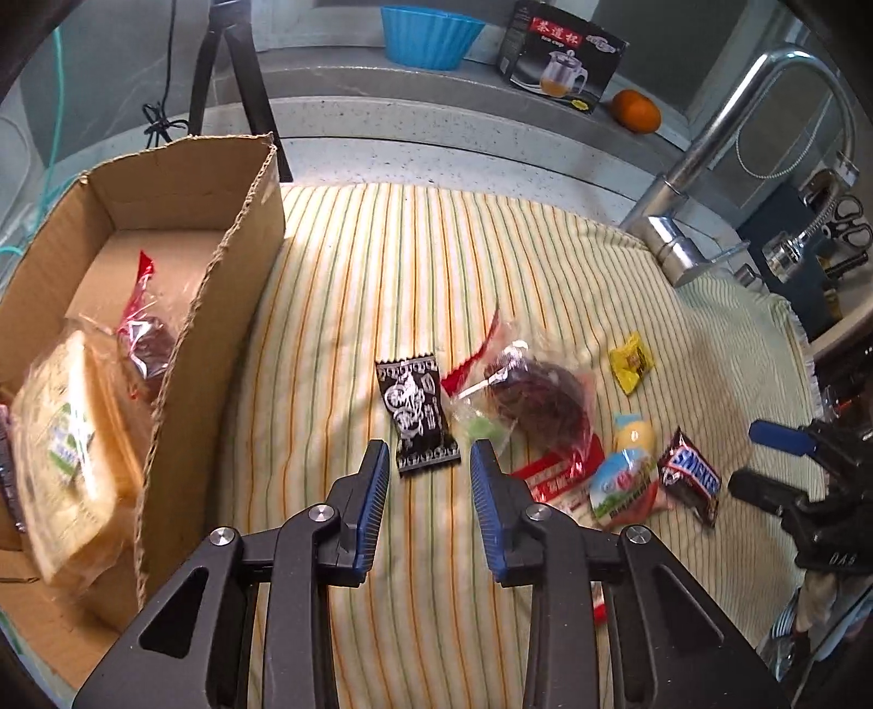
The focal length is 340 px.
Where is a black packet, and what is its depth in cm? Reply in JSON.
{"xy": [417, 413], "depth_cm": 14.3}
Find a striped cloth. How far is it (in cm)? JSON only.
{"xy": [382, 272], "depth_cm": 18.1}
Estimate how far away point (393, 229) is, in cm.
20.0
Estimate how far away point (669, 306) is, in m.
0.226
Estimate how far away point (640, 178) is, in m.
0.344
